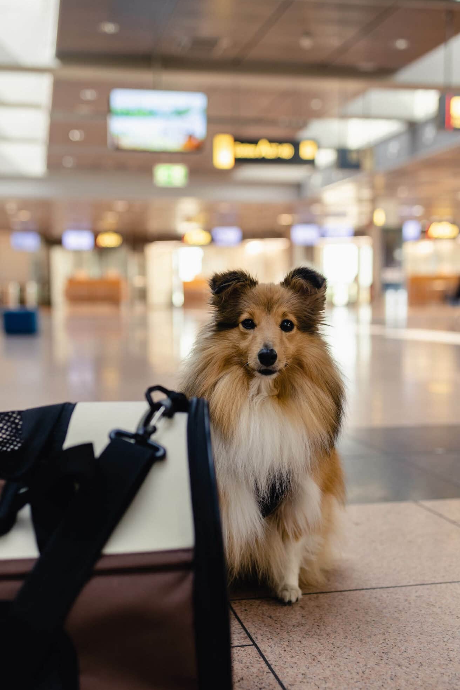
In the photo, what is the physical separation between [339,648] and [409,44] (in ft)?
38.9

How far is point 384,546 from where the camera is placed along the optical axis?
2828mm

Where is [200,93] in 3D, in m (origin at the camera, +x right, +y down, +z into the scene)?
(-0.52, -4.50, 14.11)

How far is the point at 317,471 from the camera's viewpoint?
2.28 meters

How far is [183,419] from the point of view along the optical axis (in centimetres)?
151

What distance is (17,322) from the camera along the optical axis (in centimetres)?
1538

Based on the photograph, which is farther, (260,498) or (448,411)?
(448,411)

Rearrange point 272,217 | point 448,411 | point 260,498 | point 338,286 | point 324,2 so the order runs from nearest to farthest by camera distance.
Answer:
point 260,498 → point 448,411 → point 324,2 → point 272,217 → point 338,286

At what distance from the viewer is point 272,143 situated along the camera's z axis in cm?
1520

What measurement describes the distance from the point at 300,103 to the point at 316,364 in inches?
602

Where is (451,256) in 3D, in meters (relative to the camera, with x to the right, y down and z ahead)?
(12.69, -5.03, 44.56)

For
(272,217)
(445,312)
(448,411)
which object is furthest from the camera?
(272,217)

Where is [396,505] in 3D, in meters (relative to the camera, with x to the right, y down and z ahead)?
(0.73, 0.70, 3.37)

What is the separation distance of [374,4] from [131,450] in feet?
33.8

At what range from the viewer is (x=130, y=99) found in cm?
1325

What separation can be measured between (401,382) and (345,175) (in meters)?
17.8

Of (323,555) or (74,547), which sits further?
(323,555)

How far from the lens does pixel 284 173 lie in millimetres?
28229

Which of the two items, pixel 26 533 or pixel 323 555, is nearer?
pixel 26 533

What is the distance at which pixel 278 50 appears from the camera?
12401mm

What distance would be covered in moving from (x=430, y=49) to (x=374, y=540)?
1126 cm

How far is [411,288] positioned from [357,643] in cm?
3302

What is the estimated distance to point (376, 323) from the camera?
19573mm
